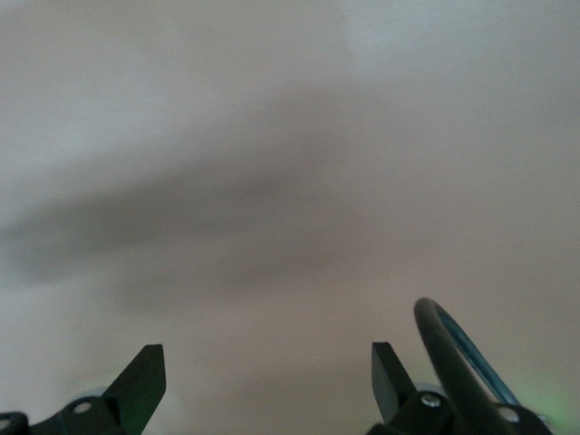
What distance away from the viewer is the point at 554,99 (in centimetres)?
38.5

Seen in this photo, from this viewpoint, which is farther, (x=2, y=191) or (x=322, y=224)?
(x=2, y=191)

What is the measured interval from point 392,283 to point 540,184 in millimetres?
228

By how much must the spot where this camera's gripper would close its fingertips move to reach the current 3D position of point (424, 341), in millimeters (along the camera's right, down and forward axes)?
(62, -12, -27)

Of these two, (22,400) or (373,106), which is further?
(22,400)

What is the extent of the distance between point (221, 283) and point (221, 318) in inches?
2.98

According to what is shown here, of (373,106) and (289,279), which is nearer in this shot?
(373,106)

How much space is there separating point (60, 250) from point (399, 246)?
0.57 meters

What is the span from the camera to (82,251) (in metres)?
0.60

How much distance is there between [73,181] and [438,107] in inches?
20.91

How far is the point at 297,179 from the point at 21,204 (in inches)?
18.45

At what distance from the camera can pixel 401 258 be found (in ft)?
1.64

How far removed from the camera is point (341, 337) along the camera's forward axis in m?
0.58

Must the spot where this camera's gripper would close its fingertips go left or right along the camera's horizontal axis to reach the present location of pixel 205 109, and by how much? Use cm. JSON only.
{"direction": "left", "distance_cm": 10.2}

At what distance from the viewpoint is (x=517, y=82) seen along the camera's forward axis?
15.12 inches

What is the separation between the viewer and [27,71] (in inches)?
18.63

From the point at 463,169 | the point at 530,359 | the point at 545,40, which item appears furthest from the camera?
the point at 530,359

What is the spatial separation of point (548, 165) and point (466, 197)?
96 millimetres

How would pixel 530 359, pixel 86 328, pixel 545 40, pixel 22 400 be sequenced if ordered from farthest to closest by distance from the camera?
pixel 22 400 > pixel 86 328 > pixel 530 359 > pixel 545 40

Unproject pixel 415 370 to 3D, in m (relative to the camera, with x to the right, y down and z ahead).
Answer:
(0.206, 0.253, 0.582)

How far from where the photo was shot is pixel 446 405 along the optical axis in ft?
0.33

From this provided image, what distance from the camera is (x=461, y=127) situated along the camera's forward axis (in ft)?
1.36

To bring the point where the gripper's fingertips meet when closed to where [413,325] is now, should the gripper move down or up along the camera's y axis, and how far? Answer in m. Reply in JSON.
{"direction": "down", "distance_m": 0.107}

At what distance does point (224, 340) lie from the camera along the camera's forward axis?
0.63m

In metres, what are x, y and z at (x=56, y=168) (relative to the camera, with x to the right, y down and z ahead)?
(-0.362, -0.078, 0.534)

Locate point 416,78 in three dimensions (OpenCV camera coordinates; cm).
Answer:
(14.2, -16.1, 40.0)

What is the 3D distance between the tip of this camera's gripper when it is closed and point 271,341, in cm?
47.5
